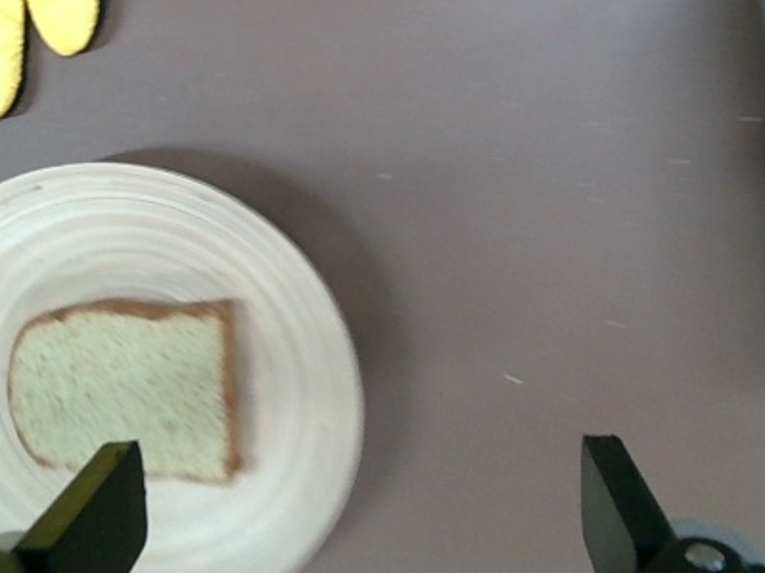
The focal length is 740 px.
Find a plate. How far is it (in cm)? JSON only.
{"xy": [69, 234], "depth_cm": 45.3}
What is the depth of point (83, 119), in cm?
46.8
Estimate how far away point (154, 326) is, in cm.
46.1
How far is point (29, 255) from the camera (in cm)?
45.6
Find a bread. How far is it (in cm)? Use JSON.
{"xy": [104, 370], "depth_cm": 46.9}
